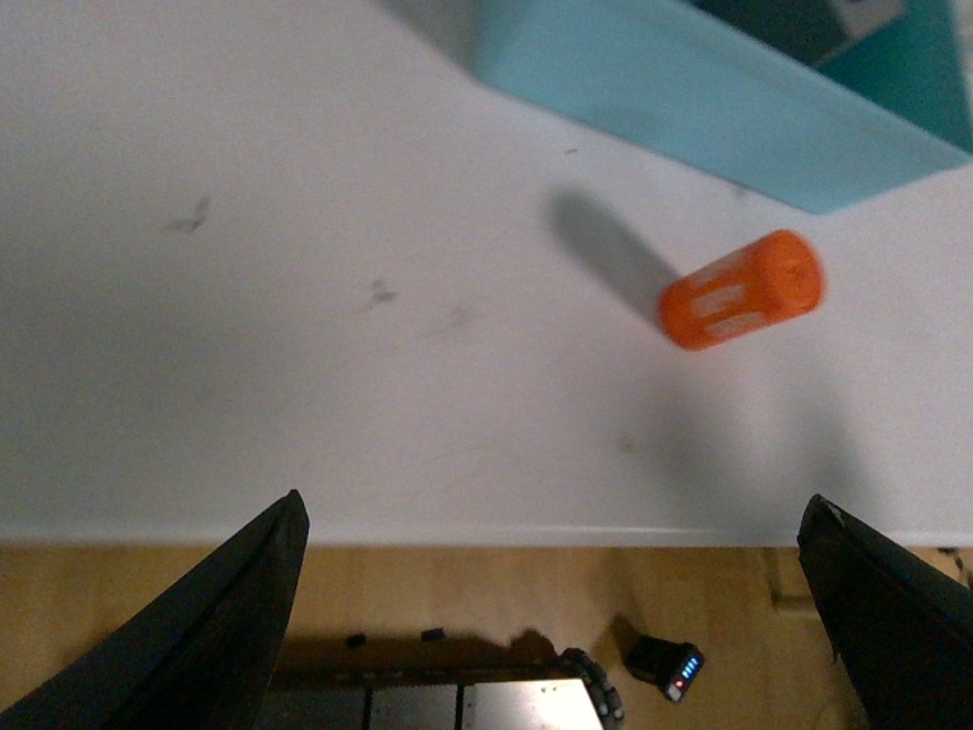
[INFO] offset from gripper axis to the blue box at pixel (849, 133): 201 mm to the right, then 16 mm up
[INFO] forward reach from the gripper tips to the blue box at pixel (849, 133): 292 mm
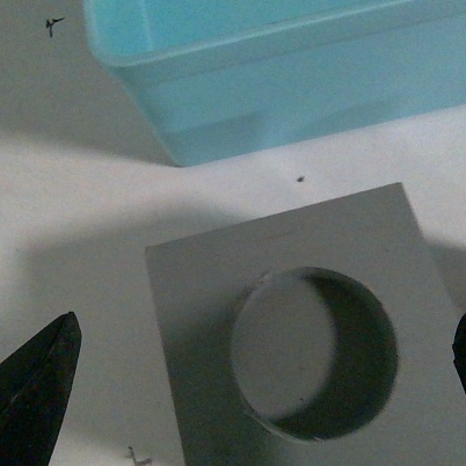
[INFO] forward reach from the gripper tips to the blue box at pixel (253, 43): 86 mm
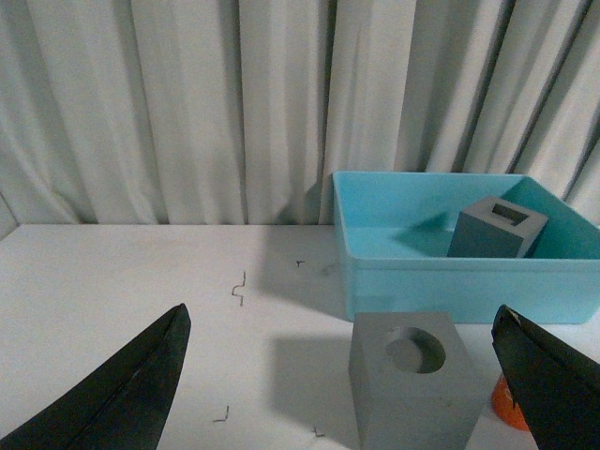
[INFO] forward reach from the gripper tips to the recessed cube at pixel (419, 396): 101 mm
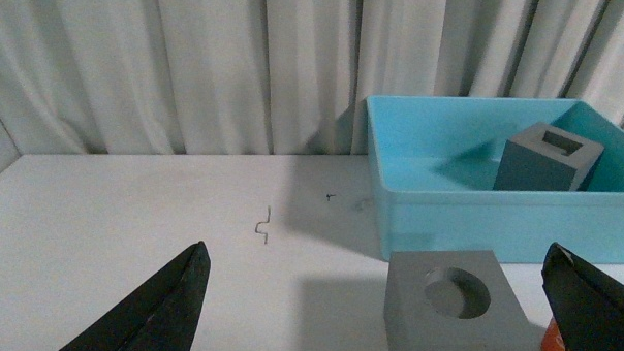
[INFO] forward reach from the gripper tips to the recessed cube at pixel (462, 345): 100 mm
